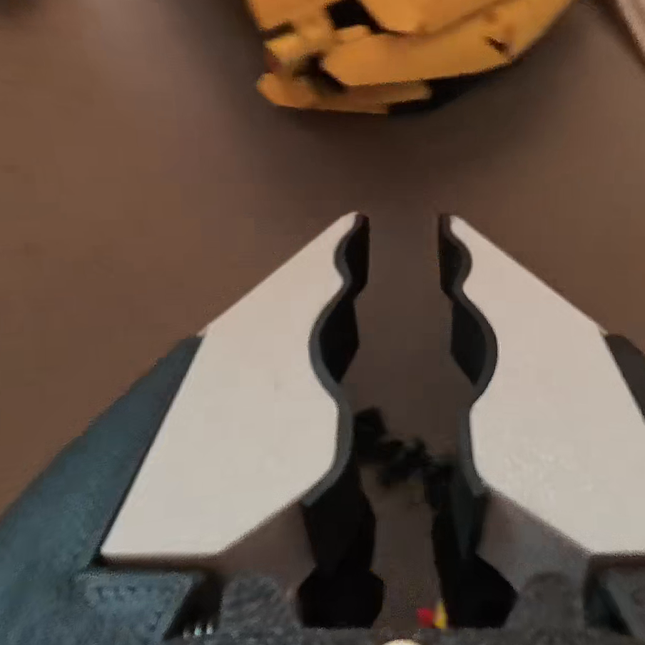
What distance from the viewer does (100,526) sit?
73mm

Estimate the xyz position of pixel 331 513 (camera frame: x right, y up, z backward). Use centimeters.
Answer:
(0.2, -2.4, -7.4)

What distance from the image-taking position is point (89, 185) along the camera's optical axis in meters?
0.179

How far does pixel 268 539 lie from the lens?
0.227ft

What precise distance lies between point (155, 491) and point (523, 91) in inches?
6.60

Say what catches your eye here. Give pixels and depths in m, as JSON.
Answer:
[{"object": "grey tabletop", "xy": [142, 131], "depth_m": 0.180}]

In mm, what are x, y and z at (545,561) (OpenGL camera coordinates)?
(26, -27, -65)

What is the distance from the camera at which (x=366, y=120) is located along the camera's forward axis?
0.179 metres

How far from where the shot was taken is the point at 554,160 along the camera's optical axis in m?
0.177

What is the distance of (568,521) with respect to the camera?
0.211 ft

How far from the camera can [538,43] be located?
18.1 cm

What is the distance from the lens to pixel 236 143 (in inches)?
7.07

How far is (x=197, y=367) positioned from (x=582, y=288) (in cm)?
13.0
